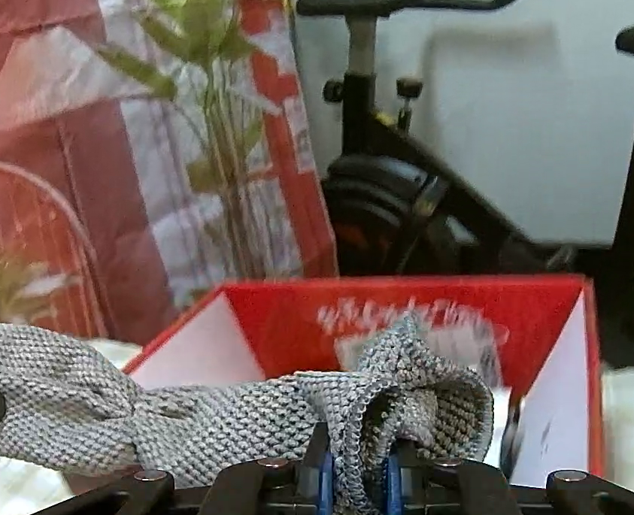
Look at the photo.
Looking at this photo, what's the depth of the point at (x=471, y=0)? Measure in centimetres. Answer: 110.1 cm
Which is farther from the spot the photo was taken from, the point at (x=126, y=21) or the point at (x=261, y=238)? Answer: the point at (x=261, y=238)
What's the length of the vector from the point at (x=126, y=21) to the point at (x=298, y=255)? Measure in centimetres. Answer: 54.5 cm
